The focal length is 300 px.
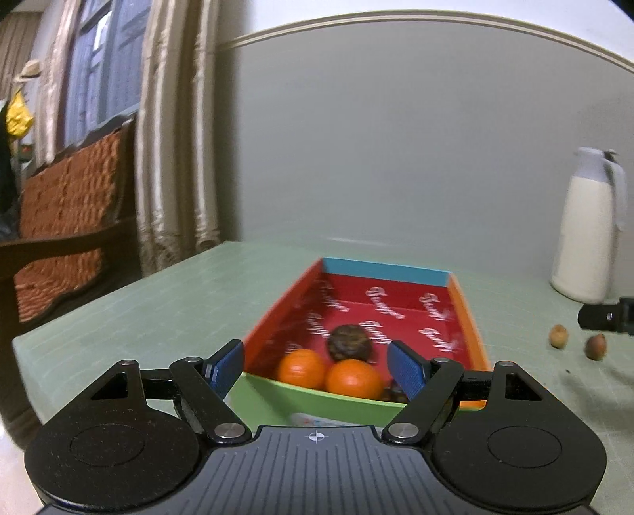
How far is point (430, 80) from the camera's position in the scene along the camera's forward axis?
1.538 ft

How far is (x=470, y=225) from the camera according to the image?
52.8cm

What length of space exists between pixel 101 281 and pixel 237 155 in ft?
1.66

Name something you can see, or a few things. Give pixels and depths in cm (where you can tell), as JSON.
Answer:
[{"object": "red cardboard box", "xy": [464, 317], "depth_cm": 24.7}, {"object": "dark round fruit", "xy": [349, 343], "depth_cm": 25.4}, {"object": "wooden sofa", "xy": [60, 238]}]

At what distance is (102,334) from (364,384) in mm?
301

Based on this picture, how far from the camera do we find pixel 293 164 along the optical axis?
0.64 meters

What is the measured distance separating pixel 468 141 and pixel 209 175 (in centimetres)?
58.3

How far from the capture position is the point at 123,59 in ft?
3.26

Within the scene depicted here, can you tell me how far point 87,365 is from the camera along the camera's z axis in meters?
0.22

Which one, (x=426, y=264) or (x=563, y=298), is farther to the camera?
(x=426, y=264)

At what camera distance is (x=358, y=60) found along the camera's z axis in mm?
510

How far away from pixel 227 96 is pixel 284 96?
172mm

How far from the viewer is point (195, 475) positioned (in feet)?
0.15

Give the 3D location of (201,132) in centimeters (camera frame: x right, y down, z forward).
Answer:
(-27.2, -33.4, 61.1)

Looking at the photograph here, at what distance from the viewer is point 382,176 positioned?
1.878ft

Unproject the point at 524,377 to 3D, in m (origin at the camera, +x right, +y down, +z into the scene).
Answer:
(0.069, 0.035, 0.077)

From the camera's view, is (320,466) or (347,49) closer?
(320,466)

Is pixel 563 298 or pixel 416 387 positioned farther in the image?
pixel 563 298
